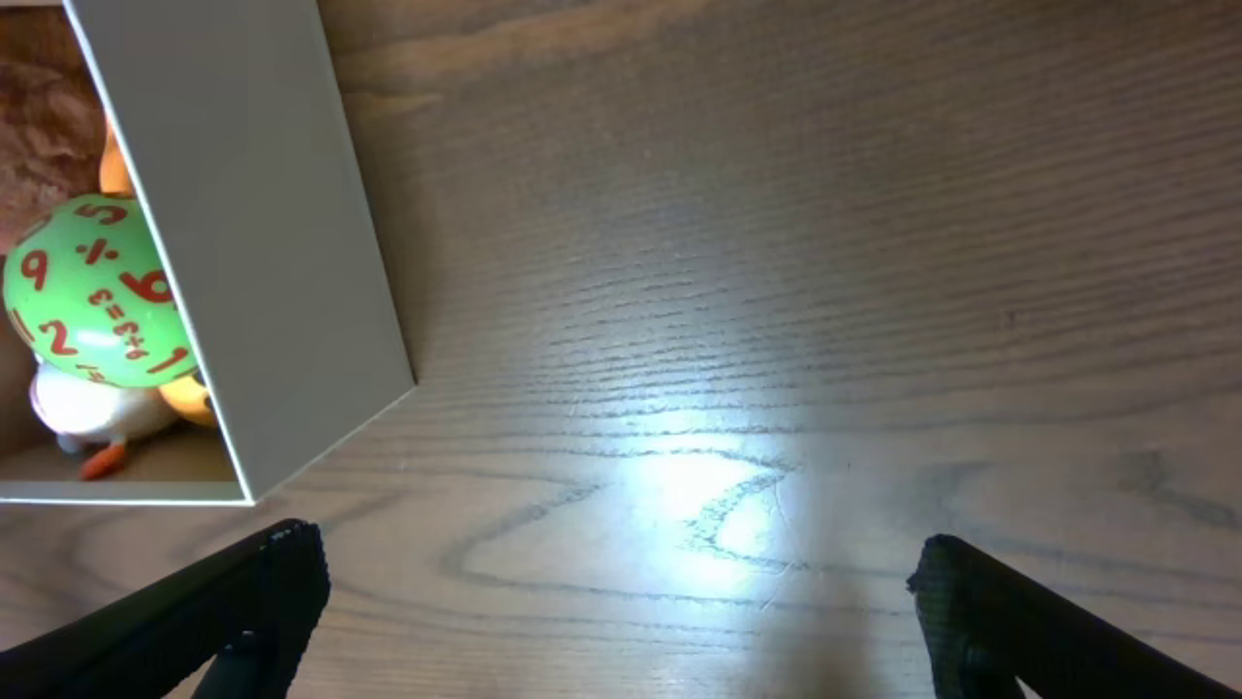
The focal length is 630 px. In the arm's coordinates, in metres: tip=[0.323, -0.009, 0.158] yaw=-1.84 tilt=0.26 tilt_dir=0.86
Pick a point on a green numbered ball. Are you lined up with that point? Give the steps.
Green numbered ball: pixel (88, 294)
Spot straight below the gripper: (717, 302)
Offset right in the picture ≈ -0.180 m
Offset up in the picture ≈ 0.019 m
Picture right, in the arm's axes = (cos(yaw), sin(yaw)) = (cos(-1.84), sin(-1.84)) = (-0.266, -0.964)
Picture up, in the arm's axes = (-sin(yaw), cos(yaw)) = (0.964, -0.266)
Move = offset right · picture right + offset up · picture up = -0.180 · (-0.266, -0.964) + 0.019 · (0.964, -0.266) = (0.066, 0.168) m
New position = tip + move = (0.323, -0.009) + (0.066, 0.168) = (0.389, 0.159) m
Length of the move = √(0.066² + 0.168²) = 0.180 m
Lined up (within 0.02 m)? 0.180 ≥ 0.02, so no
